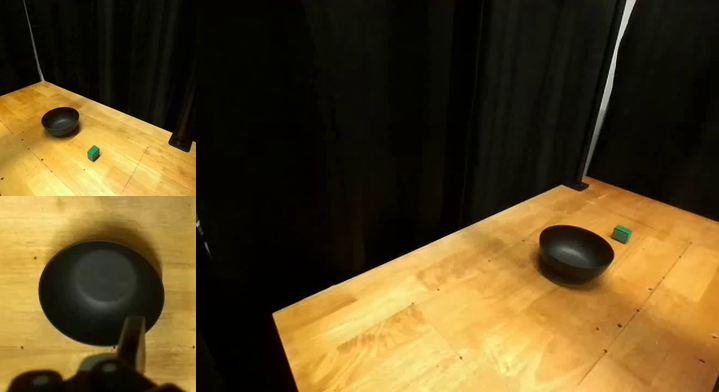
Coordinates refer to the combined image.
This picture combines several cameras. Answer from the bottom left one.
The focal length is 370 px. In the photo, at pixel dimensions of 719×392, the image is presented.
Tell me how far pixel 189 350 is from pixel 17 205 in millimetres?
320

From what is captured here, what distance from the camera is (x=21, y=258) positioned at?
531mm

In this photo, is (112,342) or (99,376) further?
(112,342)

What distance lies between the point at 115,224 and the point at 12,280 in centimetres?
16.4

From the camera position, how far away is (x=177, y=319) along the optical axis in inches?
21.53

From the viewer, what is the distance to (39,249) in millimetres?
522

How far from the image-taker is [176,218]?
1.567 feet

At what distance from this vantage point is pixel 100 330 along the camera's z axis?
1.747 feet

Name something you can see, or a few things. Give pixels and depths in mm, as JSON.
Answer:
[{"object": "bowl", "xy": [97, 291], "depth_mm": 531}]

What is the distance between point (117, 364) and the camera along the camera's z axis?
0.12 m

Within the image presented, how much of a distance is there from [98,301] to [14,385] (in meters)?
0.43

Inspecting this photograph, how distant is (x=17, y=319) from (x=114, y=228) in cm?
20.1

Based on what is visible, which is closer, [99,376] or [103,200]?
[99,376]

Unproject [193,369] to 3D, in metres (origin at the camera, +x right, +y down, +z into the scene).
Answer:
(0.155, 0.125, 0.589)

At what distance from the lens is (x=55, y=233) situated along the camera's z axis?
1.670ft

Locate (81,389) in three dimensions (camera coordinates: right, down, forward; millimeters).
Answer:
(-5, 29, 115)

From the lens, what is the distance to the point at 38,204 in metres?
0.49
